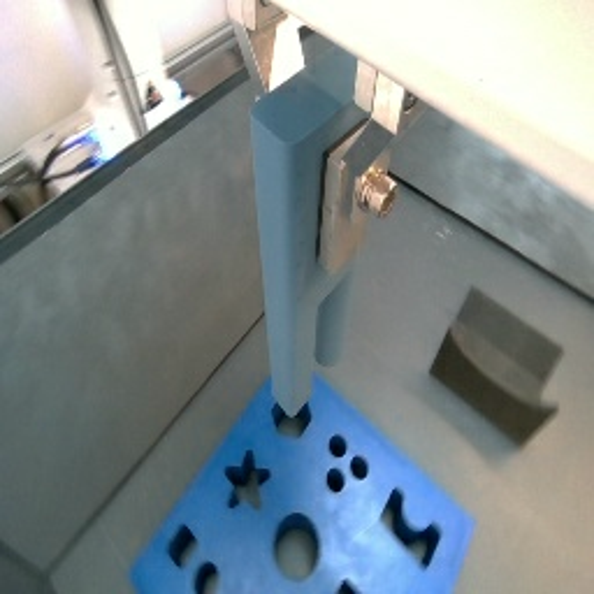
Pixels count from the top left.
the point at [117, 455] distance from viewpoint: 400 mm
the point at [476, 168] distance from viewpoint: 580 mm
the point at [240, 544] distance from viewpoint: 333 mm
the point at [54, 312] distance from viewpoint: 368 mm
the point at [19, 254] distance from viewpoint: 355 mm
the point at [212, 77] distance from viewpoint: 973 mm
